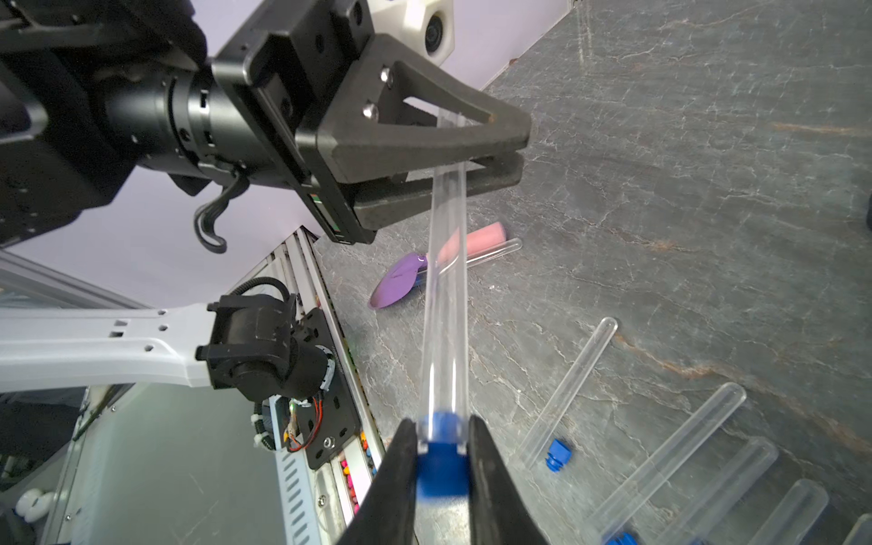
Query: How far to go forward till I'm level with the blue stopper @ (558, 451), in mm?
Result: Approximately 99 mm.
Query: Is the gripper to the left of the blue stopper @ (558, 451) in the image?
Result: Yep.
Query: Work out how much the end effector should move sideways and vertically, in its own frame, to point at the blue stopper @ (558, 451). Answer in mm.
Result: Right 97 mm; down 151 mm.
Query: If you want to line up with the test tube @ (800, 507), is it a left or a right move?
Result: Right.
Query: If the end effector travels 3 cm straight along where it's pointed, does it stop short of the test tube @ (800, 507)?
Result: Yep.
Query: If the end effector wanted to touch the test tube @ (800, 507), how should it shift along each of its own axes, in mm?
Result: Right 225 mm; down 124 mm; forward 46 mm.
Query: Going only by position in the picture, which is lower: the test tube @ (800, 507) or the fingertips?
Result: The test tube @ (800, 507).
